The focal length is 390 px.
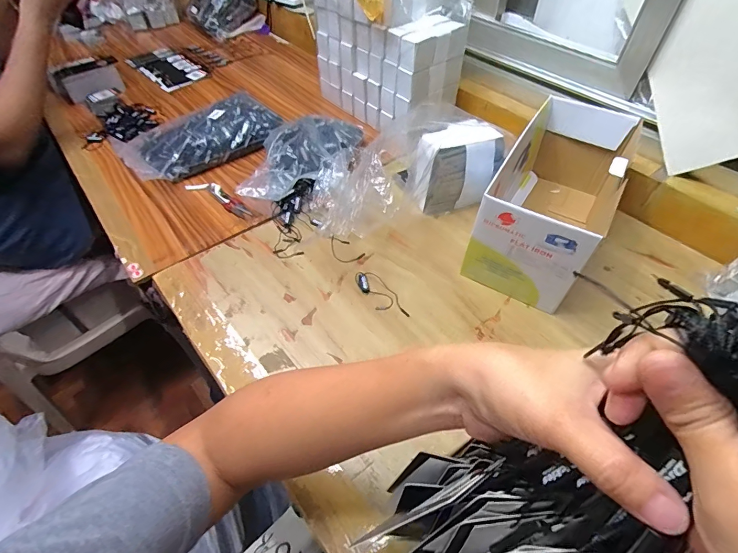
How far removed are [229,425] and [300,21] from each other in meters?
1.108

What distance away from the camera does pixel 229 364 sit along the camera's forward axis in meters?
0.428

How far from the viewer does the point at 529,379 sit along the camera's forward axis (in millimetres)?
169

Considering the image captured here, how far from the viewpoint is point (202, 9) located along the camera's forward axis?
1.061 metres

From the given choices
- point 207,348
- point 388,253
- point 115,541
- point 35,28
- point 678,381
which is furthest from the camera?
point 35,28

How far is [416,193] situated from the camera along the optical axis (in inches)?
23.26

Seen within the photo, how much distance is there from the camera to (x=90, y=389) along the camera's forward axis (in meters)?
1.368

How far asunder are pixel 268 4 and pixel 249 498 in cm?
138.3

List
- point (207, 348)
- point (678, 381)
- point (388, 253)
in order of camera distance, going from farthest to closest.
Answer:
point (388, 253) → point (207, 348) → point (678, 381)

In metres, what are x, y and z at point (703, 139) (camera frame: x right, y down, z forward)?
(0.453, -0.186, 0.527)

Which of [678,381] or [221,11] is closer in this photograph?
[678,381]

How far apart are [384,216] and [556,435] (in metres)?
0.447

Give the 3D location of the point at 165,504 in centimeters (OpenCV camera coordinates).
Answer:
(-11.9, 13.3, 22.8)

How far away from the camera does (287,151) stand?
0.612 m

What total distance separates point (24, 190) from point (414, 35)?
2.598ft

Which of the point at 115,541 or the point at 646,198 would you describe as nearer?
the point at 115,541

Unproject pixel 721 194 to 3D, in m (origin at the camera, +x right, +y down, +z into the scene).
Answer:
(0.485, -0.114, 0.536)

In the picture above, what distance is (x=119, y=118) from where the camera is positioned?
2.563 feet

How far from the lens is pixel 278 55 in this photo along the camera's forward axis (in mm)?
1047

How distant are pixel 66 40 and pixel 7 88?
57.1 cm

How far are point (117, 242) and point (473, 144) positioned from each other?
536 mm

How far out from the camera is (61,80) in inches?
31.35

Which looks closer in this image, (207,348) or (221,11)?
(207,348)
